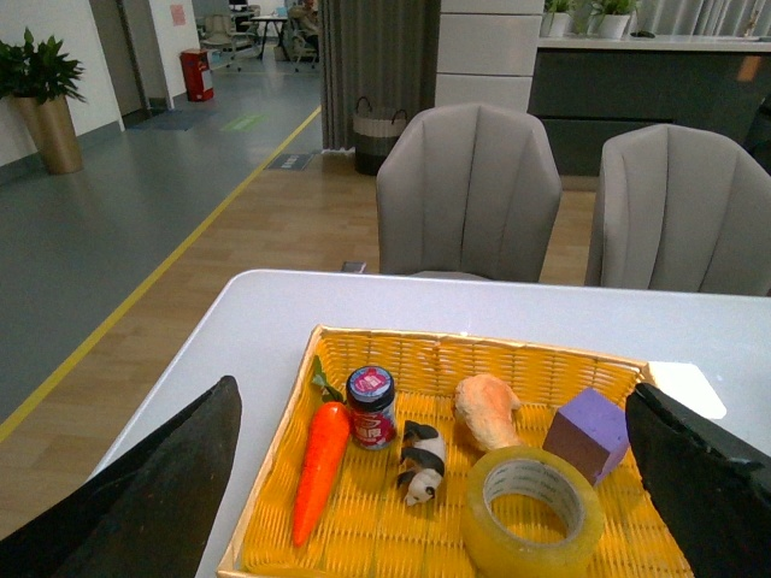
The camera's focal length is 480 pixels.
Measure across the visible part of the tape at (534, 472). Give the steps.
Physical size: about 10.9 cm
Opposite edges: (463, 512), (601, 512)
Size in the image = 601 - 463 = 138 px
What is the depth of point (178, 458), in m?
0.07
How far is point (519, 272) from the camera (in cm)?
104.2
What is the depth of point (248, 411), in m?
0.55
